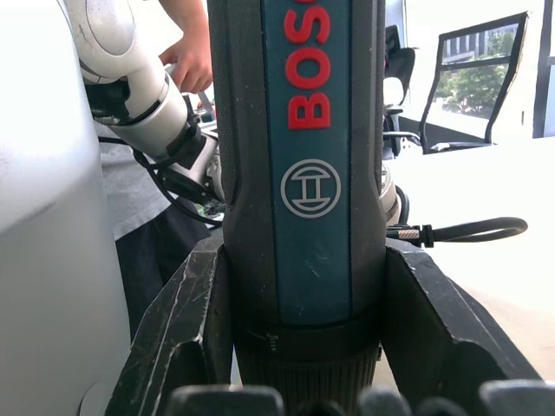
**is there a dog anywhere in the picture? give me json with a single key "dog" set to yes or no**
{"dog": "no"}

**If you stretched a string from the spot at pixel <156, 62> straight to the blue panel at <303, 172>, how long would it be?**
223 mm

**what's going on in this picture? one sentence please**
a black gripper is holding a dark bosch-branded tool upright in a bright office, with a white robot arm and part of a person behind it on the left and office chairs by the windows on the right.

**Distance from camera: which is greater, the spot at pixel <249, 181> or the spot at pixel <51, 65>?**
The spot at pixel <51, 65>

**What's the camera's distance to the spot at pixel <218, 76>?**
67 mm

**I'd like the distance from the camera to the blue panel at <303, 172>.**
65 mm

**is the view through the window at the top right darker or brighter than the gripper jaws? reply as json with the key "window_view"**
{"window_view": "brighter"}

